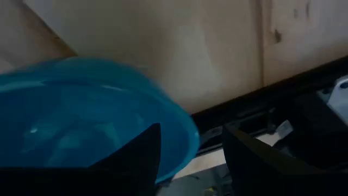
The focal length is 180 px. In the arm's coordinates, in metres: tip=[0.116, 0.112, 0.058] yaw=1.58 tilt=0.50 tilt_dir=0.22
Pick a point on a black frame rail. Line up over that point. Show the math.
Black frame rail: pixel (255, 109)
Going straight down, the gripper lands at: (176, 59)
Error right in the image ≈ 0.092 m
Error up in the image ≈ -0.067 m
Image right, in the arm's axes = (cos(yaw), sin(yaw)) = (cos(1.58), sin(1.58)) = (-0.009, 1.000)
Image up, in the arm's axes = (-sin(yaw), cos(yaw)) = (-1.000, -0.009)
Move = error right × image right + error up × image up = 0.092 × (-0.009, 1.000) + (-0.067) × (-1.000, -0.009) = (0.066, 0.093) m
Target = tip + move = (0.116, 0.112) + (0.066, 0.093) = (0.182, 0.205) m
Distance to move = √(0.066² + 0.093²) = 0.114 m
Lined up already (within 0.02 m)? 0.114 ≥ 0.02, so no
